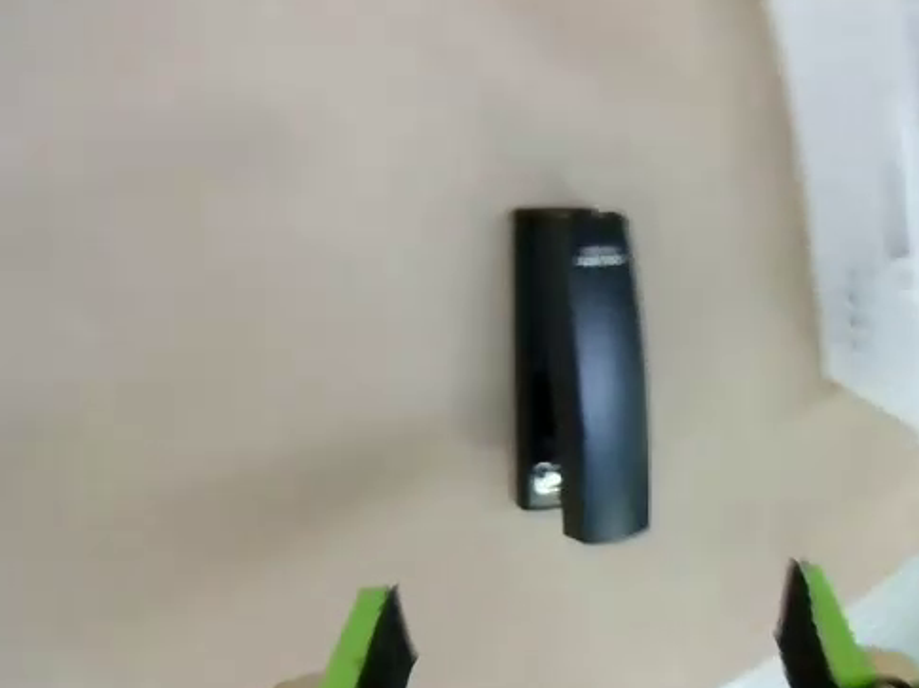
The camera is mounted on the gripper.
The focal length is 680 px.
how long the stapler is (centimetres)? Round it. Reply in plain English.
Somewhere around 11cm.
